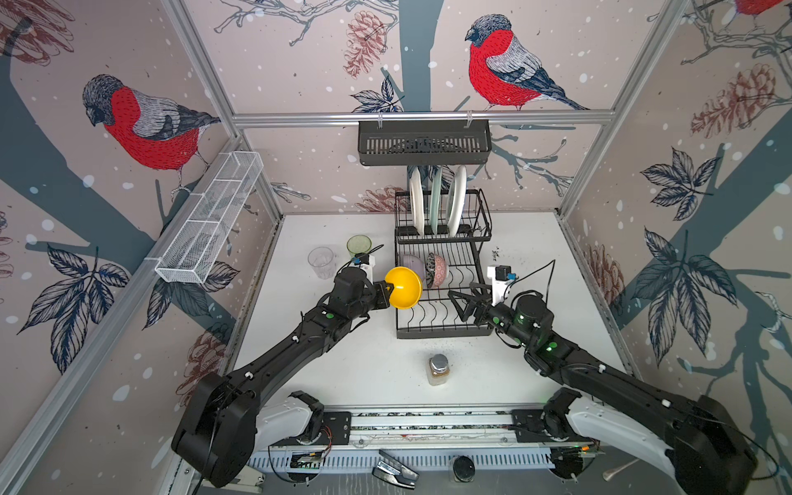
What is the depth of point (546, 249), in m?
1.116
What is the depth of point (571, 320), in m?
0.937
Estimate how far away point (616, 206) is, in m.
0.948
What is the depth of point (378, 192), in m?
1.205
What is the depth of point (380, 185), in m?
1.179
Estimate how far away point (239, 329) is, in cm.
97.5
